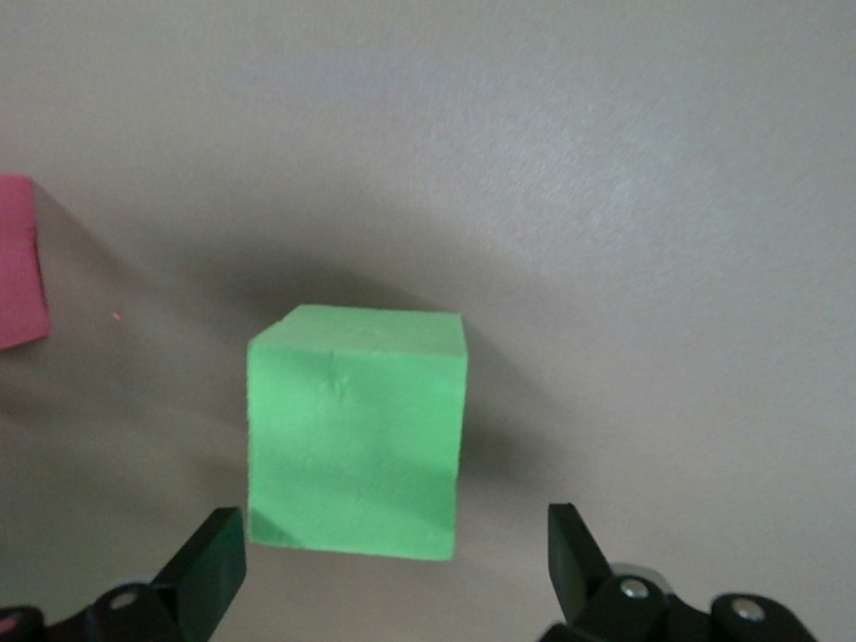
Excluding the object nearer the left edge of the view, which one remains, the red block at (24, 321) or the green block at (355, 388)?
the green block
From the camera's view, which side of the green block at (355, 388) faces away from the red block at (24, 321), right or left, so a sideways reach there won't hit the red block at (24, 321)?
right
